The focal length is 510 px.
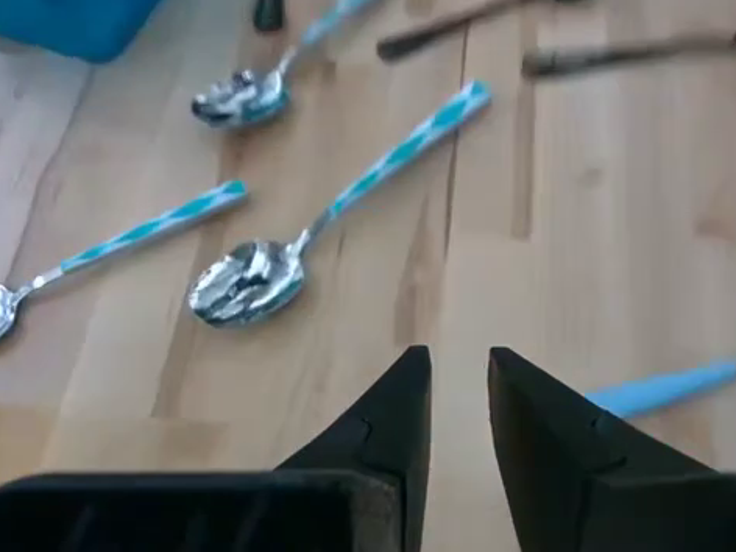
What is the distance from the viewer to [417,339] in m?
0.247

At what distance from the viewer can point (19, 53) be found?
0.338m

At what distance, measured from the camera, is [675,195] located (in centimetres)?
26.2

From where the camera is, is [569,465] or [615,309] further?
[615,309]

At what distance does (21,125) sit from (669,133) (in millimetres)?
381

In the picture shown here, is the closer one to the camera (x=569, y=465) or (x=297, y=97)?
(x=569, y=465)

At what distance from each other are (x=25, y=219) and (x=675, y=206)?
355 millimetres

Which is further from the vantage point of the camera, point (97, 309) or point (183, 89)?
point (183, 89)

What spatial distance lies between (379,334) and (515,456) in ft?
0.551

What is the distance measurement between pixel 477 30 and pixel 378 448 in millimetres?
316

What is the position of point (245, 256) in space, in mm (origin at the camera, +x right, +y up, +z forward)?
(-59, 9, 252)

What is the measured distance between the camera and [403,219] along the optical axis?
272 mm

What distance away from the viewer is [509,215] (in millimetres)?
266

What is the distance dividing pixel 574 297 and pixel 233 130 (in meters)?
0.213

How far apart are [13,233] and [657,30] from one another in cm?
39.8

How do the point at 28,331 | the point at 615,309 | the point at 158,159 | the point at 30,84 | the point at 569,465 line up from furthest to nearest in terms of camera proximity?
the point at 30,84, the point at 158,159, the point at 28,331, the point at 615,309, the point at 569,465

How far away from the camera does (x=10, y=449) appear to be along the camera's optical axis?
24.6cm

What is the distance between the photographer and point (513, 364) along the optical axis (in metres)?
0.092

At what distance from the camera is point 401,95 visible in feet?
0.989

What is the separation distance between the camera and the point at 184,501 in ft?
0.118

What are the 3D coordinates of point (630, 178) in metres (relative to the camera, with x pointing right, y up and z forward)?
(0.146, 0.054, 0.268)

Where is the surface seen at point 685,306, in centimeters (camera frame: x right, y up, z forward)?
(16.0, -1.5, 23.9)

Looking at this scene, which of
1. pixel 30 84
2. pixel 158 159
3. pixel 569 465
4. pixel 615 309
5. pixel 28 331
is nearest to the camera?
pixel 569 465
